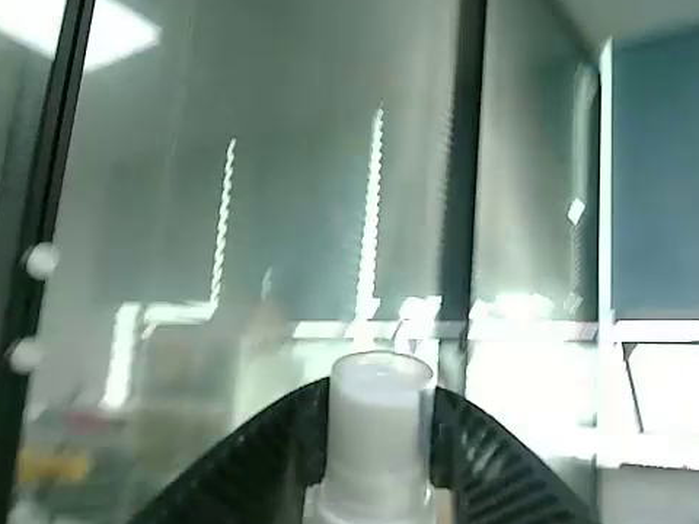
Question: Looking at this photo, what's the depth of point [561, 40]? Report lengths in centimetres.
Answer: approximately 184.0 cm

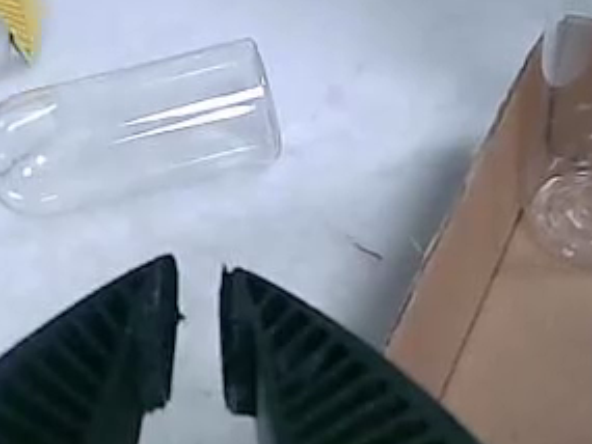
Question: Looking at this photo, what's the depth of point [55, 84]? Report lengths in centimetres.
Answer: approximately 35.7 cm

